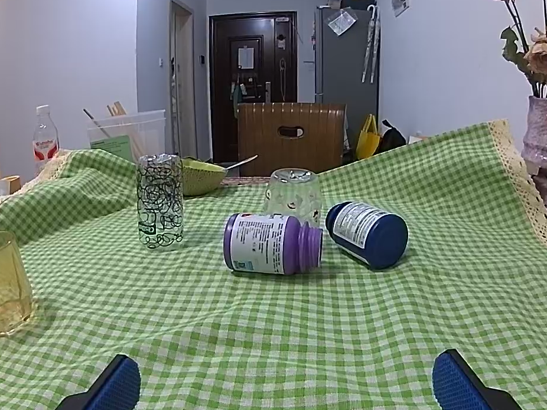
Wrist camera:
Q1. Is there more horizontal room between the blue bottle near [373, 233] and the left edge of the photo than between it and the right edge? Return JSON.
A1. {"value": "yes"}

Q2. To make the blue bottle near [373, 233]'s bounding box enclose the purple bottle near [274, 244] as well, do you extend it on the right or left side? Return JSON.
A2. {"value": "left"}

